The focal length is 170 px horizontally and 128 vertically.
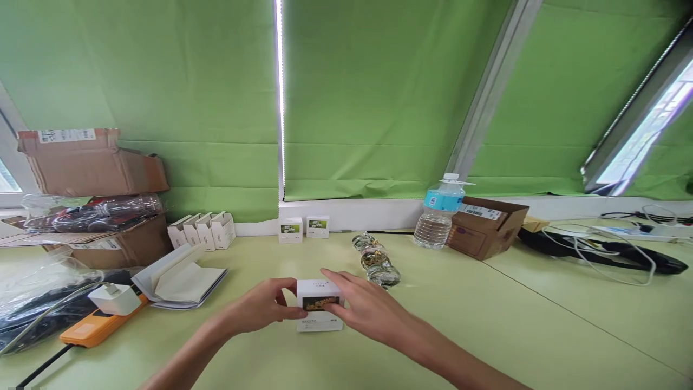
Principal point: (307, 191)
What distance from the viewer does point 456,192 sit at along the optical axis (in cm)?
48.1

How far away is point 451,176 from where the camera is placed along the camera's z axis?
0.480 metres

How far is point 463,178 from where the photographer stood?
0.701 metres

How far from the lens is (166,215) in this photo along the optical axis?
54.2 centimetres

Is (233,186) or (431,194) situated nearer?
(431,194)

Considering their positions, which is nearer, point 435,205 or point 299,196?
point 435,205

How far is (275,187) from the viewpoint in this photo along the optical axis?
56.6 cm

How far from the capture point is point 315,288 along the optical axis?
28.7 cm

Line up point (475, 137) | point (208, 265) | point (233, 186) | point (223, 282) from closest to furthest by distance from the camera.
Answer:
point (223, 282), point (208, 265), point (233, 186), point (475, 137)

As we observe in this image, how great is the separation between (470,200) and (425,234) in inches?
8.30

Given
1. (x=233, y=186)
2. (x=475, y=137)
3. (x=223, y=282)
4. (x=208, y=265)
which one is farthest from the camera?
(x=475, y=137)

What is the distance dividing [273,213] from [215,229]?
184 millimetres

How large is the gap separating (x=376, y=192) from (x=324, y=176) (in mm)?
250

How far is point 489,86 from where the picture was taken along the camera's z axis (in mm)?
545

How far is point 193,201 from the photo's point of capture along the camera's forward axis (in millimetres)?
568

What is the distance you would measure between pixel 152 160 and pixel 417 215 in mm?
933

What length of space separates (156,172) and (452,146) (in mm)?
1054

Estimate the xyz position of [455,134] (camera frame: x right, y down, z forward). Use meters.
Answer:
(0.567, -0.291, 0.648)

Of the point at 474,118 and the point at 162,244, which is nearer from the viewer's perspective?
the point at 162,244

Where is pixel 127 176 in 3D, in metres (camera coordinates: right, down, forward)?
(-0.468, -0.052, 0.440)

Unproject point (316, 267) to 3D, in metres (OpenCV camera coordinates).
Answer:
(0.024, 0.268, 0.453)

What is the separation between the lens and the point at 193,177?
55.9 centimetres

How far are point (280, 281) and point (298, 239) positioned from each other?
28.2 cm
